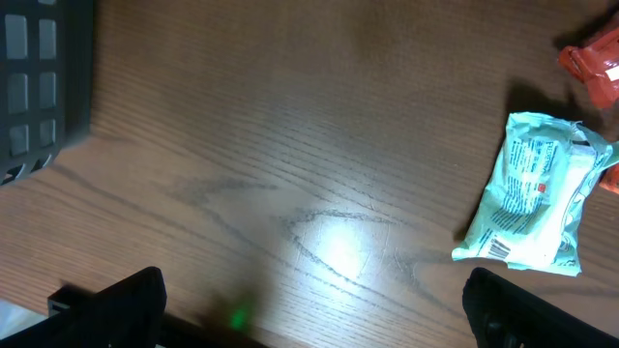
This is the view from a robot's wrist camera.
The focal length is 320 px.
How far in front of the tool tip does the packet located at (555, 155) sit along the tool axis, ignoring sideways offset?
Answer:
4.3 inches.
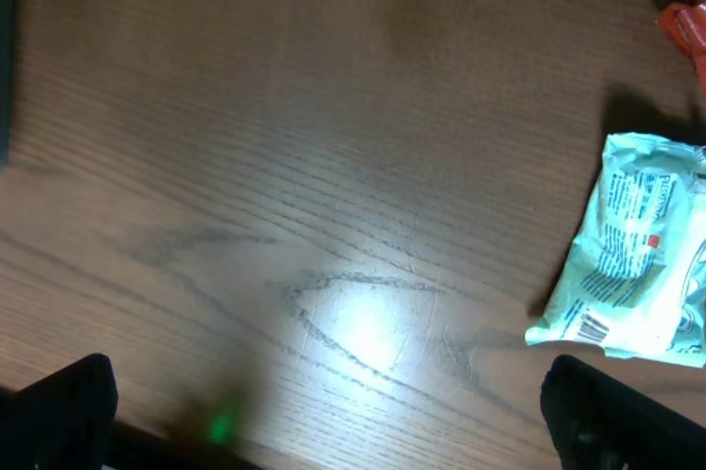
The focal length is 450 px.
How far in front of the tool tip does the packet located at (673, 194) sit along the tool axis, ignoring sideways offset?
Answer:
4.3 inches.
